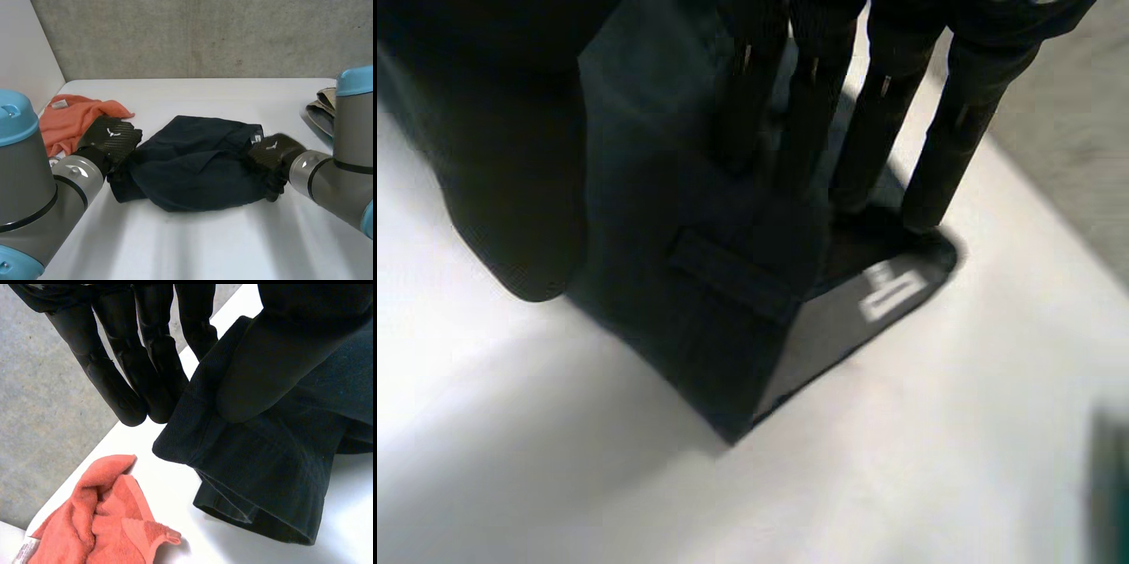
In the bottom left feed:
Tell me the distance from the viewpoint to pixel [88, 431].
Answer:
~68.3 cm.
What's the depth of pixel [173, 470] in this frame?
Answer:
~38.9 cm.
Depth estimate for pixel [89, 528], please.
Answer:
~37.4 cm.
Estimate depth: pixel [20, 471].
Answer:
~62.6 cm.
